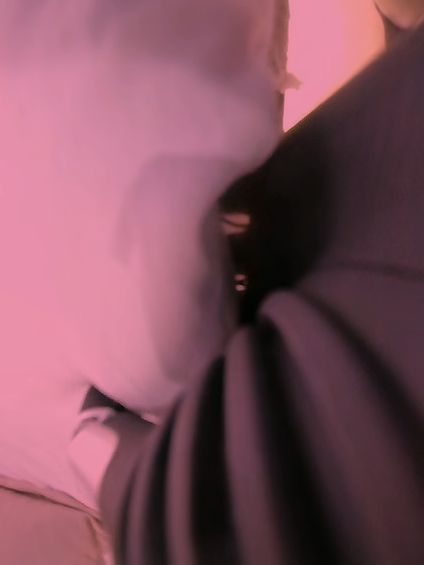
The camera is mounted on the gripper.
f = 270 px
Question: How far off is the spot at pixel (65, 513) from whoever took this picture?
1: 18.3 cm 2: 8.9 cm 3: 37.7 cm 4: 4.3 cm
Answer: 3

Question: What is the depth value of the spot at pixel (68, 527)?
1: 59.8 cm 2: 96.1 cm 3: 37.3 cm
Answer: 3

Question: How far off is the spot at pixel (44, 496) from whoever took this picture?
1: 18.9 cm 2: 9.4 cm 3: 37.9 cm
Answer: 3

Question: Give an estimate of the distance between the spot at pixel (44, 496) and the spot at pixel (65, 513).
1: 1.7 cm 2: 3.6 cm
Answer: 2

